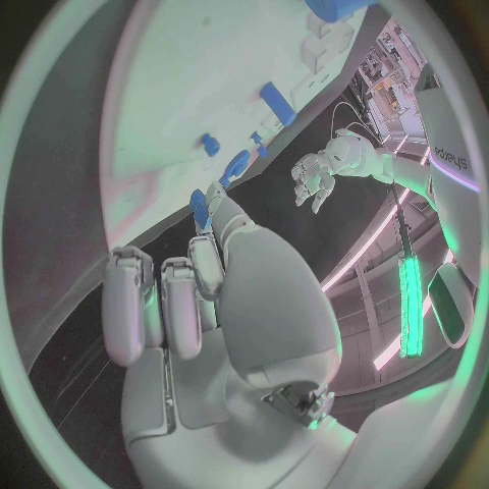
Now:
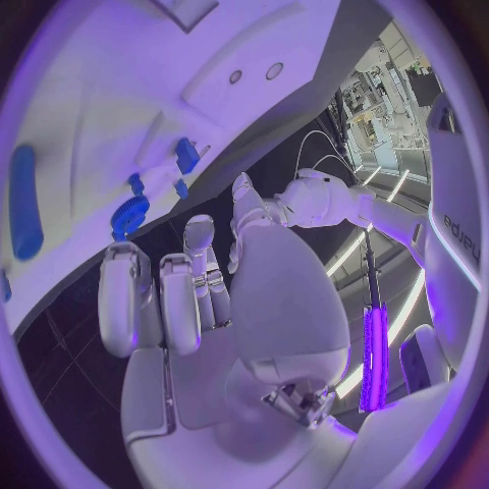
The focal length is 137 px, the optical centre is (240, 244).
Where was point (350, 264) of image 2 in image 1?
[385, 239]
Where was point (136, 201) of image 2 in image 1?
[245, 149]
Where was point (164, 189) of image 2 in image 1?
[251, 150]
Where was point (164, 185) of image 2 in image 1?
[254, 146]
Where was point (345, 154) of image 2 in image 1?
[369, 123]
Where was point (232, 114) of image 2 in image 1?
[300, 100]
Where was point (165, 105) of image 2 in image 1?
[284, 93]
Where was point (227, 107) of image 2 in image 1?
[300, 96]
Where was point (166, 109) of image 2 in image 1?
[284, 95]
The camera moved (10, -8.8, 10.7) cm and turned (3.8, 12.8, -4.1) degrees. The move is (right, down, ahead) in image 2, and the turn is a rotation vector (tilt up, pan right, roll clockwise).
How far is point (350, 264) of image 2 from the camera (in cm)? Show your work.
In image 1: (385, 239)
Lens distortion: too large to triangulate
Depth ≈ 266.1 cm
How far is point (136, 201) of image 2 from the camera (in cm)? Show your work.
In image 1: (245, 149)
Lens distortion: too large to triangulate
Depth ≈ 14.6 cm
